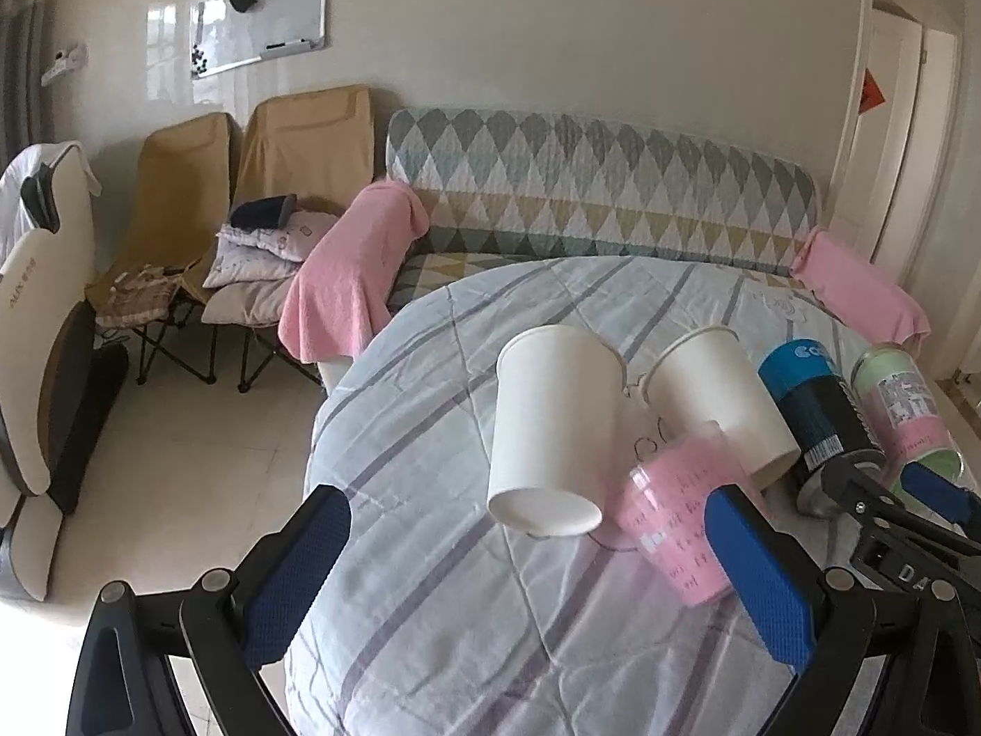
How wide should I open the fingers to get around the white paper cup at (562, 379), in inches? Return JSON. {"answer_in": 2.1}
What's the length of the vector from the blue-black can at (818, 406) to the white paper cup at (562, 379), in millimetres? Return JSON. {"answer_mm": 158}
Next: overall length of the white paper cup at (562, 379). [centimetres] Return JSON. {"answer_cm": 10.3}
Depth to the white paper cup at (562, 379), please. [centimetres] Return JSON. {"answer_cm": 19.8}
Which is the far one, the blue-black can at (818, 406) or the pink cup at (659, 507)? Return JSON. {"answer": "blue-black can"}
